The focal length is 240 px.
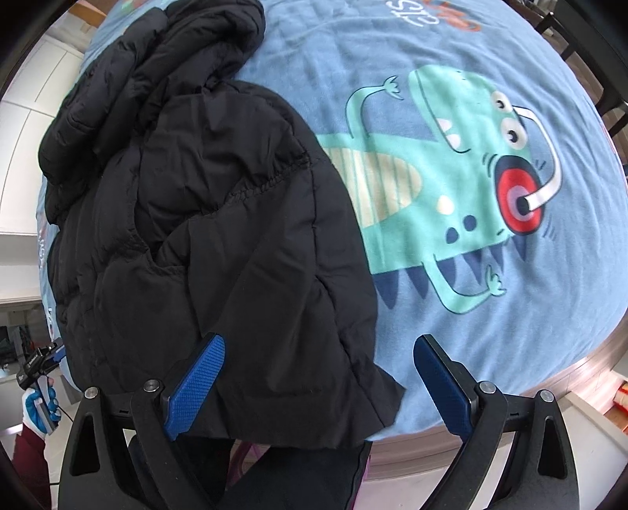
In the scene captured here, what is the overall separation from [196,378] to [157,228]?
0.138 meters

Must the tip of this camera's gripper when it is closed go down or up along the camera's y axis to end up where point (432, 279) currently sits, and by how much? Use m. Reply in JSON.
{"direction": "up", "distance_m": 0.026}

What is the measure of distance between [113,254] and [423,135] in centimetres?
29.2

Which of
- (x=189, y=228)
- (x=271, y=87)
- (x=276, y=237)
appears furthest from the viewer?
(x=271, y=87)

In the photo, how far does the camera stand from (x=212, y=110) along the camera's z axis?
5.95 inches

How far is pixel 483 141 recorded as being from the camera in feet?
0.515

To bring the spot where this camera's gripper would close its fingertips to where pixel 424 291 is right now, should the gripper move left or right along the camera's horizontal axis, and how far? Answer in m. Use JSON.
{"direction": "right", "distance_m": 0.082}

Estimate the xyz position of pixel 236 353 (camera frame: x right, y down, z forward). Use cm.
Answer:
(-5.0, 5.3, 13.4)

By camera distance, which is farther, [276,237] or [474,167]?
[474,167]

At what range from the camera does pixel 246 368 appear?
0.131 meters

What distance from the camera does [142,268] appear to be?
156mm

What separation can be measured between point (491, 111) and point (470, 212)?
0.115 metres

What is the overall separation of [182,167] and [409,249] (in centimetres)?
19.1

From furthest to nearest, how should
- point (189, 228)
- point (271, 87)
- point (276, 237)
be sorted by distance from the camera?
point (271, 87) → point (189, 228) → point (276, 237)

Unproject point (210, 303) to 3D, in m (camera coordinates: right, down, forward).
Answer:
(-0.072, 0.025, 0.148)

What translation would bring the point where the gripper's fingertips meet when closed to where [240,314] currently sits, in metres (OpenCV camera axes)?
(-0.048, -0.008, 0.007)

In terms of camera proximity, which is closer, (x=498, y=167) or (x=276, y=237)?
(x=276, y=237)

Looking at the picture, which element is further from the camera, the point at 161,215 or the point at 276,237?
the point at 161,215

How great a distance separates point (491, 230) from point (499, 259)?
0.027 m

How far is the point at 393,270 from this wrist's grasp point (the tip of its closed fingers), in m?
0.081

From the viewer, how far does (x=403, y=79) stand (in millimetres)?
166

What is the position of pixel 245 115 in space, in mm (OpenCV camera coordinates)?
(-54, -113, 149)

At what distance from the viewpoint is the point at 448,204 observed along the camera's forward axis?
0.556 ft

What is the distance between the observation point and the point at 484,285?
17.0 centimetres

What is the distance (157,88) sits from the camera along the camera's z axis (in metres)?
0.151

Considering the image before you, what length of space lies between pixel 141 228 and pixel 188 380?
0.490 feet

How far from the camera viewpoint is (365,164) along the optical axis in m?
0.175
